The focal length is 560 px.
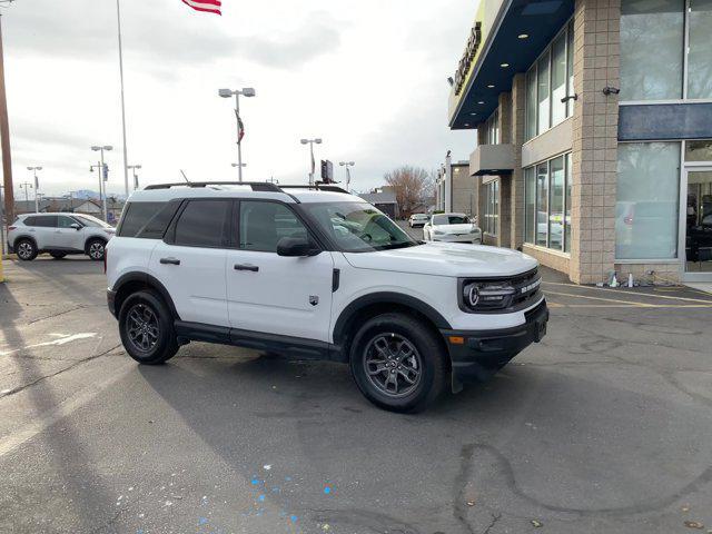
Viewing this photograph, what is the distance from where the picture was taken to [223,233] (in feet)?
18.4

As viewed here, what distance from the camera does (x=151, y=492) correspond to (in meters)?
3.42

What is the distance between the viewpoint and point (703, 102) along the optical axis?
11.5 metres

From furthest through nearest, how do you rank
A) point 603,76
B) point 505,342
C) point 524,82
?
point 524,82 > point 603,76 > point 505,342

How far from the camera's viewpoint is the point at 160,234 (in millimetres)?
6078

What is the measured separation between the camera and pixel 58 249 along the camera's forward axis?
19.8m

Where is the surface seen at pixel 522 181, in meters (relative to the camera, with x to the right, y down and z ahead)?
(5.54, -2.84, 18.81)

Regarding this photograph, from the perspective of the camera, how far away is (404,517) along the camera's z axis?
3.10 m

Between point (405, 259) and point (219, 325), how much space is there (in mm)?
2085

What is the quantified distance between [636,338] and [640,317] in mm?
1453

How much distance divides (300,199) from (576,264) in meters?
8.50

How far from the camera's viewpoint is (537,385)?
531 cm

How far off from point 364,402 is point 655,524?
2485 mm

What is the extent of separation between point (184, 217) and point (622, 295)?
818cm

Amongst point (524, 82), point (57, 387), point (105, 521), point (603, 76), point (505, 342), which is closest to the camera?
point (105, 521)

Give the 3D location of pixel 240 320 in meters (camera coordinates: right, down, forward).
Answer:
(-1.10, 0.51, 5.39)

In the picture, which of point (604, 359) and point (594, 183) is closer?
point (604, 359)

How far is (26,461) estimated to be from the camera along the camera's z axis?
3898mm

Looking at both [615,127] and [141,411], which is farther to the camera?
[615,127]

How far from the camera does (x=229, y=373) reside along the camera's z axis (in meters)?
5.91

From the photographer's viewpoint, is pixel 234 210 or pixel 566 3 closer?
pixel 234 210

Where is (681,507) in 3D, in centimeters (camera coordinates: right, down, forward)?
(181, 134, 314)

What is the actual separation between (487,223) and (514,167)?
905 centimetres
